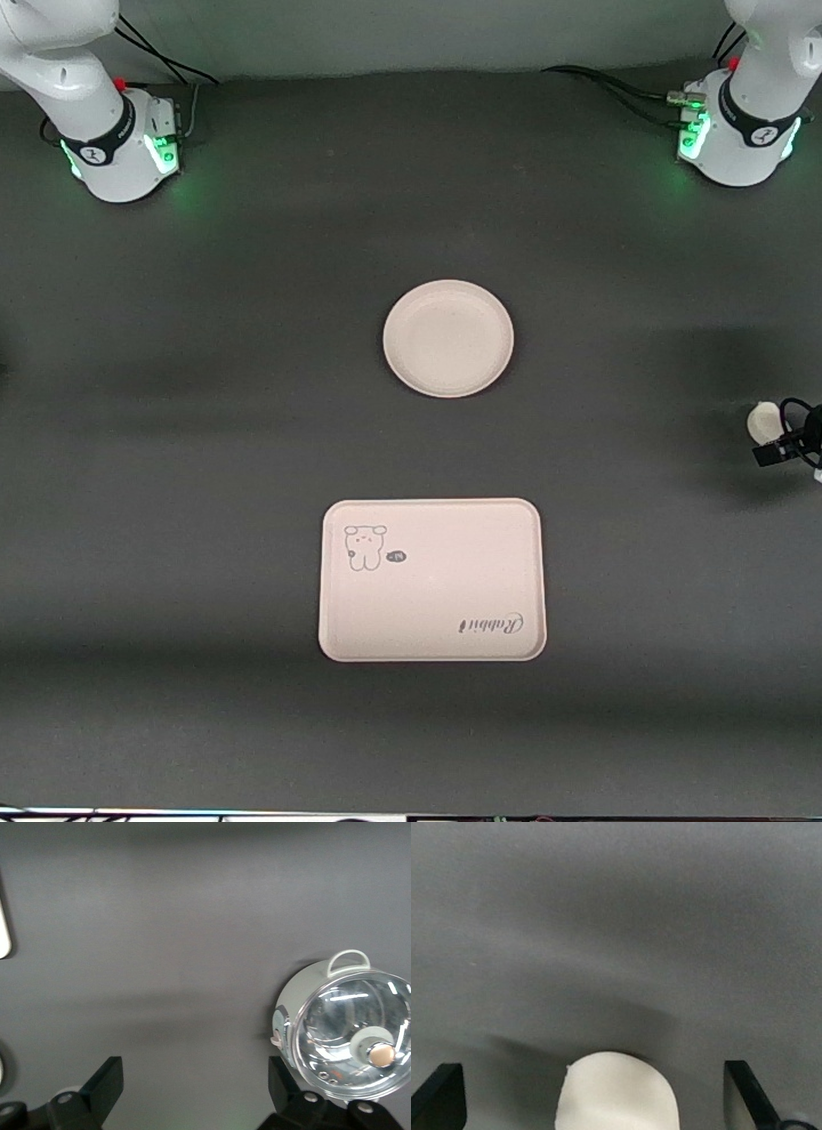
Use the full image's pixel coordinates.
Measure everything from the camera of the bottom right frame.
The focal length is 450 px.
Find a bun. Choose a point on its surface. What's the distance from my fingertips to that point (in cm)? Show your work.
Where the fingertips would meet: at (596, 1091), depth: about 16.4 cm
Bun: at (619, 1124), depth: about 14.3 cm
Forward = object depth - fingertip depth = 14.3 - 16.4 = -2.1 cm
Right of the fingertips: about 0.9 cm
Down from the fingertips: about 0.3 cm
Straight-line distance = sqrt(forward^2 + right^2 + down^2) = sqrt((-2.1)^2 + 0.9^2 + 0.3^2) = 2.3 cm
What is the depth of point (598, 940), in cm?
15.8
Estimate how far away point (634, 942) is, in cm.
15.7
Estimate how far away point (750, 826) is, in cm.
14.2
